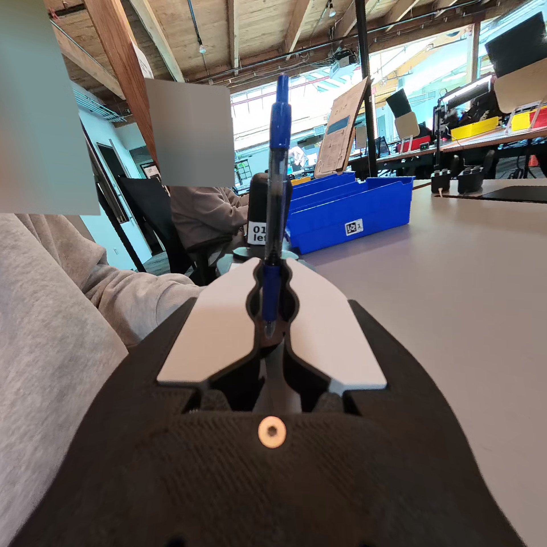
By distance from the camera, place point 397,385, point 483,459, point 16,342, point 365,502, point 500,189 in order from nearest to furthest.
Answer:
point 365,502, point 397,385, point 483,459, point 16,342, point 500,189

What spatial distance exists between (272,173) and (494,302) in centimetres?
29.2

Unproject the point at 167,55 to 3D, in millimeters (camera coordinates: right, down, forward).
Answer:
(-1785, -3669, 3861)

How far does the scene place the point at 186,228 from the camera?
117.6cm

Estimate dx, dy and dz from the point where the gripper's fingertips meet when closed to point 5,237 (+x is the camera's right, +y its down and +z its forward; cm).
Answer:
(-23.7, -2.5, 5.7)

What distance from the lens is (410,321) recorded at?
26.1 cm

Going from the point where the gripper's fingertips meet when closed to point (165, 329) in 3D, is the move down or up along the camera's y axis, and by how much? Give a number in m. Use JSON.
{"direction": "down", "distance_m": 0.026}

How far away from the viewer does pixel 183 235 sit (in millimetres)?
1194

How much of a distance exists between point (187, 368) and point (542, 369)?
26.3cm

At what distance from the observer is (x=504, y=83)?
1478 millimetres

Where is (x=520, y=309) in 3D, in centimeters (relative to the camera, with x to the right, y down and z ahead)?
(25.2, 3.7, 23.4)

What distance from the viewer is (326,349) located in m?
0.074

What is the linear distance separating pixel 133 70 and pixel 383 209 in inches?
75.64

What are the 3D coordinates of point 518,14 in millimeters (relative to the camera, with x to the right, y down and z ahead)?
(5091, -5382, 4777)

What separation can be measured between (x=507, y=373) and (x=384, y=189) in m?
0.406

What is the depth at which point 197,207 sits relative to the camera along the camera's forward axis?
108.4cm

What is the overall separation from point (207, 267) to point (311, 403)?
117.7 centimetres

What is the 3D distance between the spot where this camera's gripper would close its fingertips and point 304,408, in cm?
13.8

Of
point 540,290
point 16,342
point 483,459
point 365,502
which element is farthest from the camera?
point 540,290

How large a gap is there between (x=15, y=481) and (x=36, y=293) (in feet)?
0.445

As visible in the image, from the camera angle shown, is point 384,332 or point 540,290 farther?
point 540,290

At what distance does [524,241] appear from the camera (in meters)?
0.344

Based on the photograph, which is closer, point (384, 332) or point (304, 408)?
point (384, 332)

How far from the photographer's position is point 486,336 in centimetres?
21.7

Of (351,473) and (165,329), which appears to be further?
(165,329)

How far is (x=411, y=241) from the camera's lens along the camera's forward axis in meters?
0.449

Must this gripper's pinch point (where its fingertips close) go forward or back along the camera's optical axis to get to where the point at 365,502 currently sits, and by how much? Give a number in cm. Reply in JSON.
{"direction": "back", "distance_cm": 10.4}
